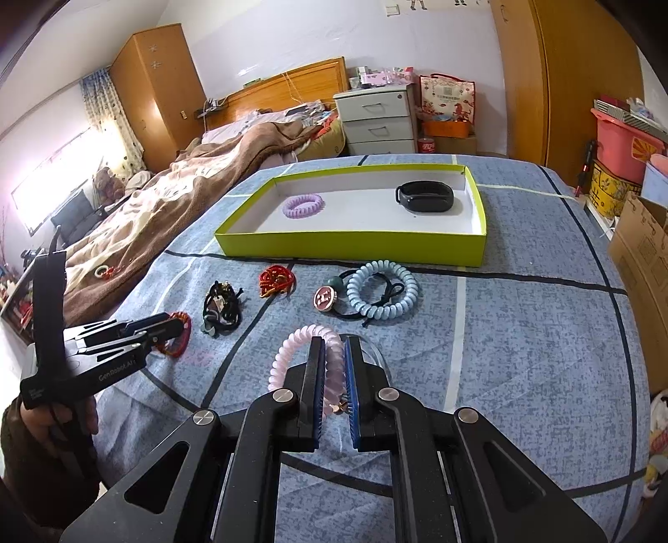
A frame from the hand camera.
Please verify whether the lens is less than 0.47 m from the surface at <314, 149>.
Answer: Nope.
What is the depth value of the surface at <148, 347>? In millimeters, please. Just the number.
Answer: 162
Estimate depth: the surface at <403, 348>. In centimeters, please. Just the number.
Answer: 15.7
